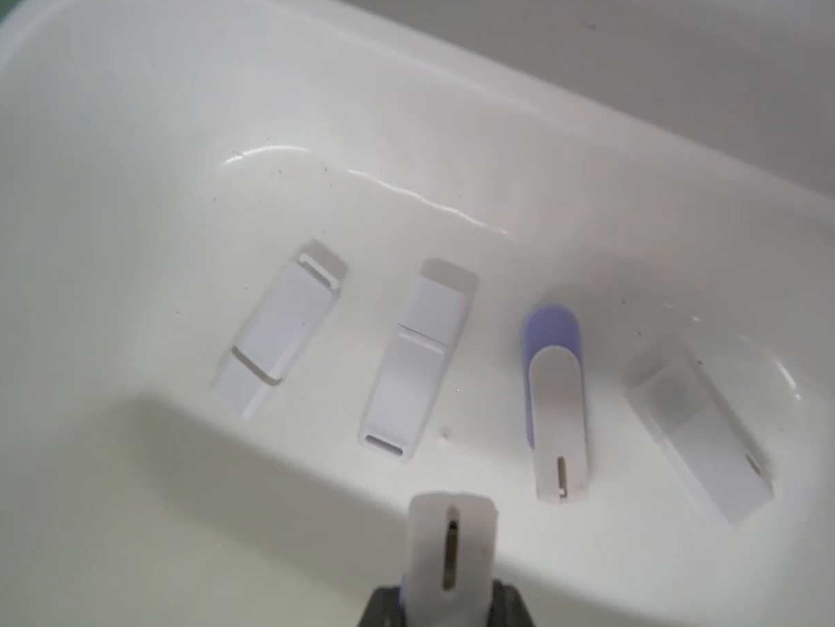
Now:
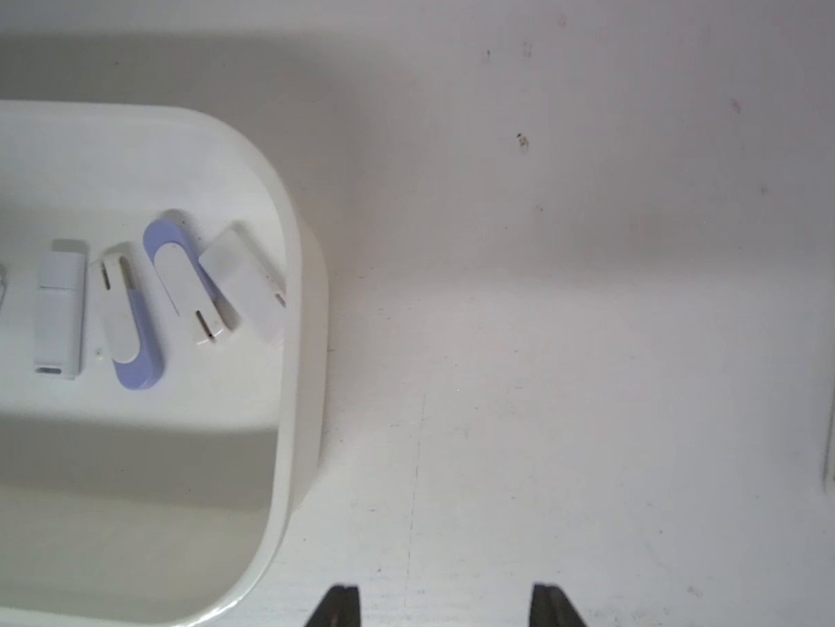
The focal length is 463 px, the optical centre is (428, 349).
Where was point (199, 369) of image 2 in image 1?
[584, 509]
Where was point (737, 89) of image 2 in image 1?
out of view
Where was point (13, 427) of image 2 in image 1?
[296, 485]
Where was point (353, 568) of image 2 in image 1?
out of view
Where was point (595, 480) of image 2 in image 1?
out of view
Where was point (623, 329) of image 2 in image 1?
out of view
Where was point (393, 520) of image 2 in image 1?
out of view
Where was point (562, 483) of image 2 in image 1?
out of view
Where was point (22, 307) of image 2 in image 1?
[353, 334]
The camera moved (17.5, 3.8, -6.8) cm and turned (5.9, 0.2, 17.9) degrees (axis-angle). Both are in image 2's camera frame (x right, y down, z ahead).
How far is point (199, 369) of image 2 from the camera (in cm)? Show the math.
Same point in image 1: (584, 509)
Lens distortion: small, but non-square pixels can throw off triangulation
Estimated depth ≈ 21.8 cm
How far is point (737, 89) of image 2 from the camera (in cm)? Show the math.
Same point in image 1: out of view, so can't triangulate
Estimated depth ≈ 19.9 cm
